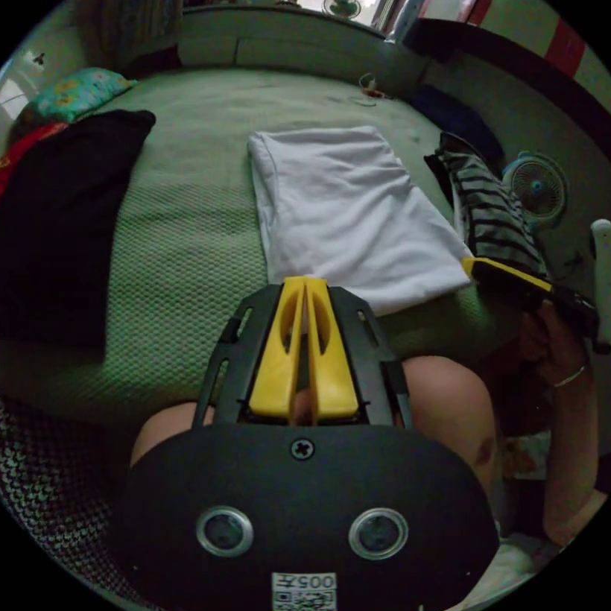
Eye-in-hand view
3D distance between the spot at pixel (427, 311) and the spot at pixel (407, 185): 261 mm
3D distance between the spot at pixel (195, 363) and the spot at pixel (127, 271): 166 mm
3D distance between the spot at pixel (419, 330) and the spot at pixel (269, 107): 715 mm
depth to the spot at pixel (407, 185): 354 mm
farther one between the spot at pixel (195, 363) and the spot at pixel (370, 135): the spot at pixel (370, 135)
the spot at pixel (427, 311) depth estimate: 293 mm
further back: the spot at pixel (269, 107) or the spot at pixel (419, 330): the spot at pixel (269, 107)
